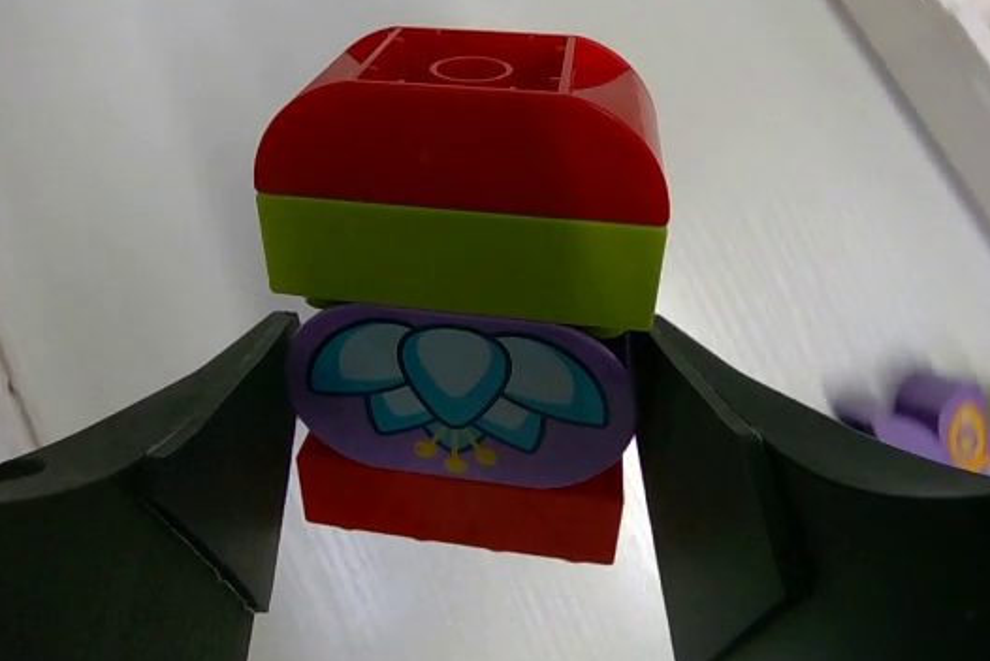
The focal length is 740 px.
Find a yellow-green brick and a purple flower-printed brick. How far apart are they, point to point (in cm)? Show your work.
Yellow-green brick: pixel (484, 264), depth ≈ 11.0 cm
Purple flower-printed brick: pixel (484, 398), depth ≈ 12.3 cm
Offset across the image ≈ 2.3 cm
Depth offset = 12.3 - 11.0 = 1.3 cm
Straight-line distance = √(offset across the image² + depth offset²) = √(2.3² + 1.3²) = 2.6 cm
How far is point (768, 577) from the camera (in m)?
0.078
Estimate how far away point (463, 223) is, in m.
0.107
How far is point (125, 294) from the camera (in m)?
0.302
